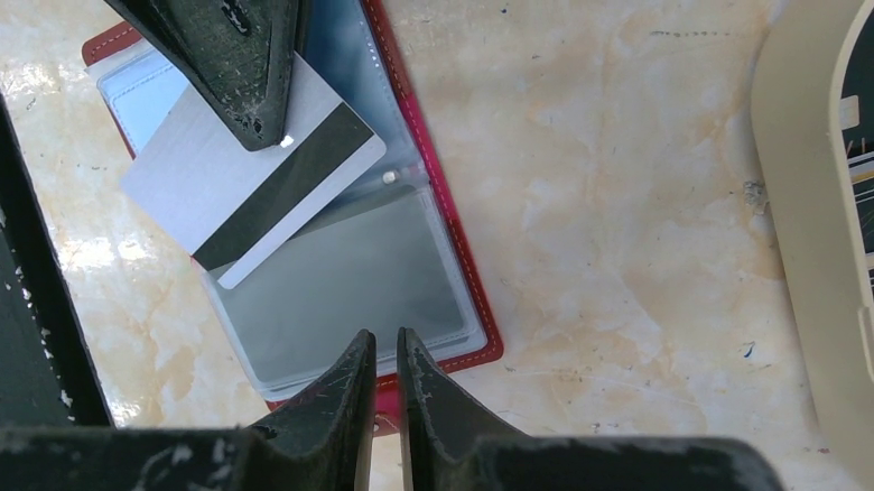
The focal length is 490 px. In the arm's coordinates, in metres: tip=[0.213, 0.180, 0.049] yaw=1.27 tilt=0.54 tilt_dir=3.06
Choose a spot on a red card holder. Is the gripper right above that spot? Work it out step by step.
Red card holder: pixel (120, 36)
Going straight down, the gripper lands at: (396, 308)
Offset right in the image ≈ -0.098 m
Offset up in the image ≈ 0.089 m
Image right, in the arm's axes = (cos(yaw), sin(yaw)) = (cos(1.27), sin(1.27)) = (0.296, 0.955)
Image up, in the arm's axes = (-sin(yaw), cos(yaw)) = (-0.955, 0.296)
Move = offset right × image right + offset up × image up = -0.098 × (0.296, 0.955) + 0.089 × (-0.955, 0.296) = (-0.114, -0.067) m
New position = tip + move = (0.213, 0.180) + (-0.114, -0.067) = (0.099, 0.113) m
Length of the move = √((-0.114)² + (-0.067)²) = 0.132 m
Lined up (within 0.02 m)? 0.132 ≥ 0.02, so no
